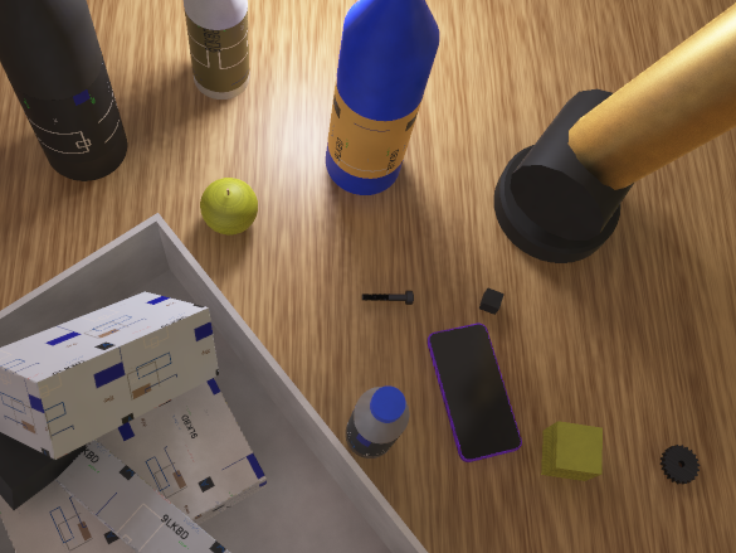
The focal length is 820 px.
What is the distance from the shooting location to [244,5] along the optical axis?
84.2cm

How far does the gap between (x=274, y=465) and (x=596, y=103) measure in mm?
490

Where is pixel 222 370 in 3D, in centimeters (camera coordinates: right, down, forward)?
(-14.9, 9.6, 83.7)

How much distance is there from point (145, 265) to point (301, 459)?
0.817ft

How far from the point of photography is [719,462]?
34.10 inches

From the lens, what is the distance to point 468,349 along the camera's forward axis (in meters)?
0.872

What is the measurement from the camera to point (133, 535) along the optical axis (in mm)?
672

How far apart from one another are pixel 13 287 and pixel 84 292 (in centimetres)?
11.6

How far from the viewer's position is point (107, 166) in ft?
2.932

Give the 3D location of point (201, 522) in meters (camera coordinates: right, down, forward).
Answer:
(-0.157, 0.232, 0.774)

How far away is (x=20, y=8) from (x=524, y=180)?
49.1 centimetres

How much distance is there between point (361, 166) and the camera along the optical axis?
876mm

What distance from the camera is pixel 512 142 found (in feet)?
3.234

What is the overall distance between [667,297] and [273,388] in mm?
466

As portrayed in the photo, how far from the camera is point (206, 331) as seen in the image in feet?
2.313

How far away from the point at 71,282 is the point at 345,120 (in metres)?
0.304

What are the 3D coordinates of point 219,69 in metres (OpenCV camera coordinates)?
(-0.164, -0.228, 0.907)

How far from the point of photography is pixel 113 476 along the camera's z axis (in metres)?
0.692
